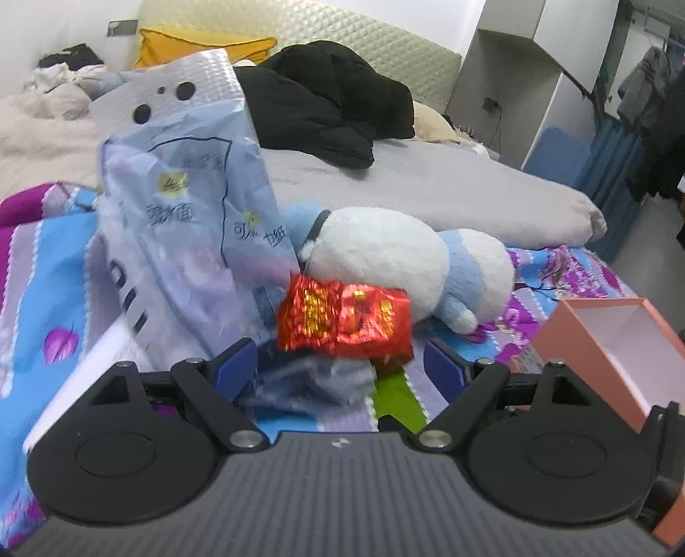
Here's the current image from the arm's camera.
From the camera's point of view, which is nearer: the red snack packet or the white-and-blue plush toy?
The red snack packet
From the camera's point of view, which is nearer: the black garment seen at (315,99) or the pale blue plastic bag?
The pale blue plastic bag
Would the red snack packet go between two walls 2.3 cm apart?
No
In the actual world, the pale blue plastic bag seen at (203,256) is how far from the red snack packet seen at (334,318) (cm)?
Approx. 10.5 cm
